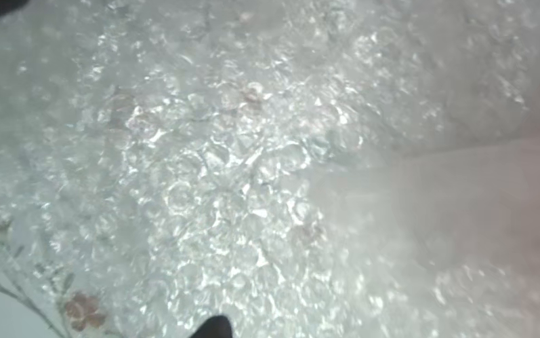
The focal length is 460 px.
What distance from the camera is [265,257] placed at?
194 millimetres

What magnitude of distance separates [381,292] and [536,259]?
0.061 meters

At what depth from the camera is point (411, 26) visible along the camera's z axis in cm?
15.7

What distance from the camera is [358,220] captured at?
0.178 meters

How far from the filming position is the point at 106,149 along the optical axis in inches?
8.14

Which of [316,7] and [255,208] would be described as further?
[255,208]

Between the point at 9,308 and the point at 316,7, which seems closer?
the point at 316,7

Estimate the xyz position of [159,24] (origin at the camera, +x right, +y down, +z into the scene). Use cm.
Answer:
(-4.0, -5.3, 18.9)

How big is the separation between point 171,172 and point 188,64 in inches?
1.58

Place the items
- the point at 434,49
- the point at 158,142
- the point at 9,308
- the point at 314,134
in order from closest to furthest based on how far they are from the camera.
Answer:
the point at 434,49
the point at 314,134
the point at 158,142
the point at 9,308

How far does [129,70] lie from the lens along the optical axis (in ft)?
0.646

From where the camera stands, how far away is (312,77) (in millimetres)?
173

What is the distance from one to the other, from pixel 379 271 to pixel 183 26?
0.116m

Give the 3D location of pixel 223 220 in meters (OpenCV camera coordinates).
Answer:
(-0.015, 0.017, 0.196)

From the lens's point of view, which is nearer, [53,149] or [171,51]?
[171,51]

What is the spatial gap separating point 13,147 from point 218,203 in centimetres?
8.6

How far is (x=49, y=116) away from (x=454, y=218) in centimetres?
16.4

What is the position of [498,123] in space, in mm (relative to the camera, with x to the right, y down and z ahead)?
(83, -14, 153)

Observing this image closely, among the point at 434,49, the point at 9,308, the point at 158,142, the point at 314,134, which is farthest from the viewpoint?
the point at 9,308

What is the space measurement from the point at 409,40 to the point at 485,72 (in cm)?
3.1

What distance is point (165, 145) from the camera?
0.198 metres

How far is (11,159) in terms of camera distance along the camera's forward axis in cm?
22.1

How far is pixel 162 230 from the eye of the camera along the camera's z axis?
206 mm
